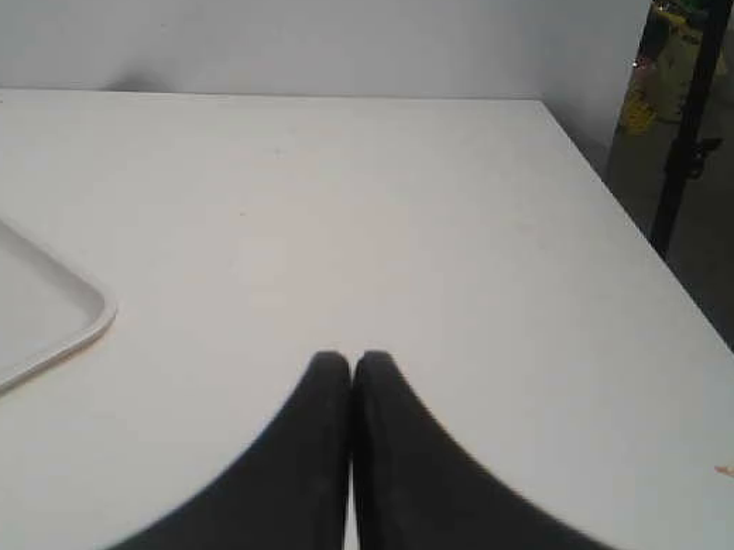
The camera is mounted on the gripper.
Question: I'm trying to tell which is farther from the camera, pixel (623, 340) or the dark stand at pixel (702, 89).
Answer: the dark stand at pixel (702, 89)

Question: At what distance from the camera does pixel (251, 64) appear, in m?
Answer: ~0.693 m

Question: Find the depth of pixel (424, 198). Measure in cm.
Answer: ~55.7 cm

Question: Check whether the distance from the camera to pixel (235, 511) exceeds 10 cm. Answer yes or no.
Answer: no

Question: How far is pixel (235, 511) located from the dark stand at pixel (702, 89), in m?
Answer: ~0.826 m

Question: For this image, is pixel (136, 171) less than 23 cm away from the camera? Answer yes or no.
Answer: no

